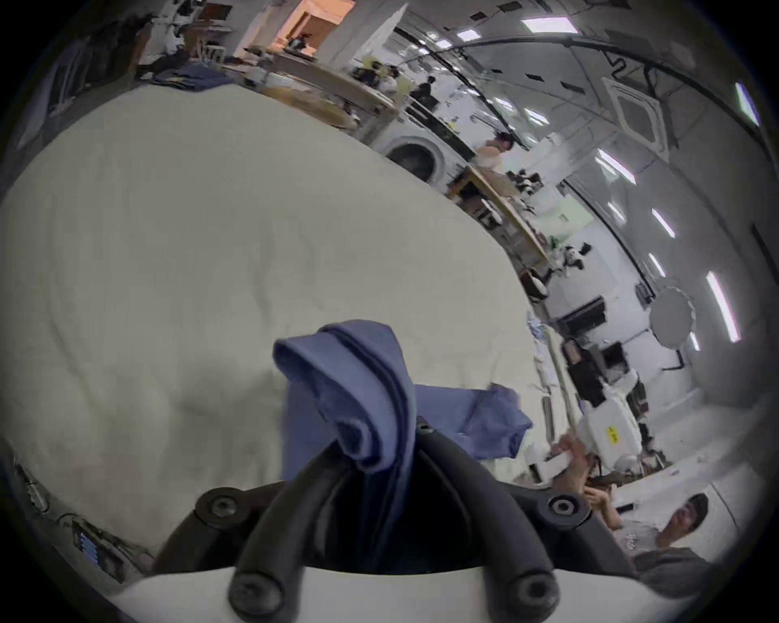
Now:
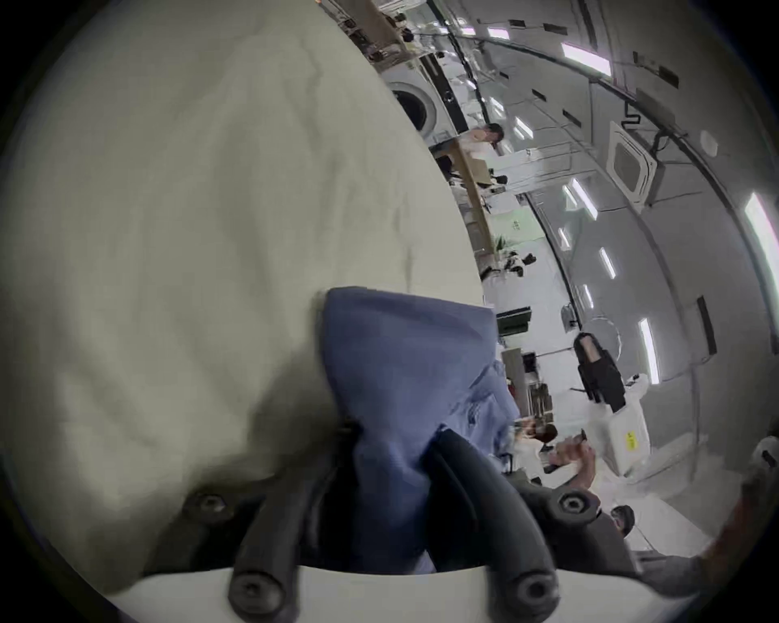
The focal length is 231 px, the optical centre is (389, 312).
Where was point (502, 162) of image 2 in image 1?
[531, 157]
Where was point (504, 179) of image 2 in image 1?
[536, 176]
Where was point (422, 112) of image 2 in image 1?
[431, 155]
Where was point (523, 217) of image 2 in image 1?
[568, 206]
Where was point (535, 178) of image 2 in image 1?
[566, 162]
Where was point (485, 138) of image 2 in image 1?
[498, 151]
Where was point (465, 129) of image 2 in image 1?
[473, 154]
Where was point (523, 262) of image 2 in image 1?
[581, 253]
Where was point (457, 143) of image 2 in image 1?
[471, 170]
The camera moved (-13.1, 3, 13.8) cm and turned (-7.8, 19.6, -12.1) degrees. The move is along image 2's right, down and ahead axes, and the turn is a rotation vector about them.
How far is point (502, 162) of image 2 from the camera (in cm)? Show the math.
In image 1: (531, 157)
Lens distortion: too large to triangulate
Estimated depth ≈ 530.6 cm
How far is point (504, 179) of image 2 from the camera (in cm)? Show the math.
In image 1: (536, 176)
Lens distortion: too large to triangulate
Estimated depth ≈ 367.5 cm
